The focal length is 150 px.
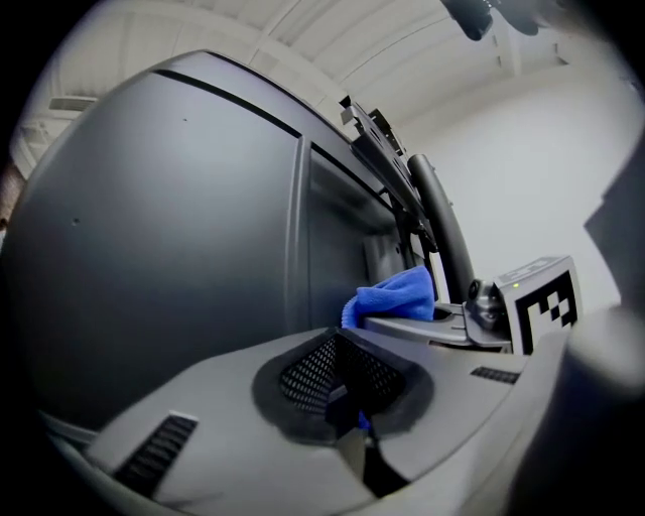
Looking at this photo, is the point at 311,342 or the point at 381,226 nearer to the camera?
the point at 311,342

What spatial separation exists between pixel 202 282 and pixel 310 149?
22.2 cm

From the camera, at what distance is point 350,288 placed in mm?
189

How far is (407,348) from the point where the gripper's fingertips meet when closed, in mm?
54

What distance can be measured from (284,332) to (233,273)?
64 millimetres

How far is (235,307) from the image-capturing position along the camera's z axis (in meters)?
0.097

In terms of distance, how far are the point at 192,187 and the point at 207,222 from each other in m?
0.031

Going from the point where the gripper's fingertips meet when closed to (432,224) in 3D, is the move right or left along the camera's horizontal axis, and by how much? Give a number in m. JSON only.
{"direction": "right", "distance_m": 0.186}

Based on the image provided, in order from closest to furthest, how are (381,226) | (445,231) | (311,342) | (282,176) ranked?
(311,342), (282,176), (445,231), (381,226)

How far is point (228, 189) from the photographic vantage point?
10.9cm

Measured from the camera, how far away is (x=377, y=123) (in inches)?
17.31

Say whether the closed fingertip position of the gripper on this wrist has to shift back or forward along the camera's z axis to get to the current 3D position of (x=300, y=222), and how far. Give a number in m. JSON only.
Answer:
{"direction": "forward", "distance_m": 0.047}

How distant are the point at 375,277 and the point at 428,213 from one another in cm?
16.9

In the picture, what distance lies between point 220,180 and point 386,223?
323 mm

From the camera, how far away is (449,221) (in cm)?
21.6

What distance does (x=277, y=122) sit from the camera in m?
0.164

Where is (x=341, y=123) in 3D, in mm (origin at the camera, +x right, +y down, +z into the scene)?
(145, -1337, 1243)

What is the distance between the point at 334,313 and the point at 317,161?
0.214m

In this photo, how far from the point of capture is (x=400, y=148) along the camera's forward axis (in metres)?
0.535

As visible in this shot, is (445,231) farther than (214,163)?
Yes

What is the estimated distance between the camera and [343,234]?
0.205 m

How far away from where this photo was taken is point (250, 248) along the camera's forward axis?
0.377ft

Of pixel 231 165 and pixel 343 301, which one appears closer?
pixel 231 165

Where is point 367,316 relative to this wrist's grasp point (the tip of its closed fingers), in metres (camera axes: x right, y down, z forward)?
(0.028, 0.001, 0.018)

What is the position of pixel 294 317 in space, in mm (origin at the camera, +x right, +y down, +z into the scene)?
(-28, 56, 128)

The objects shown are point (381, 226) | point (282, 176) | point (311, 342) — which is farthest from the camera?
point (381, 226)

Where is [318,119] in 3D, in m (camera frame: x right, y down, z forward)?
(-0.016, -0.283, 0.252)
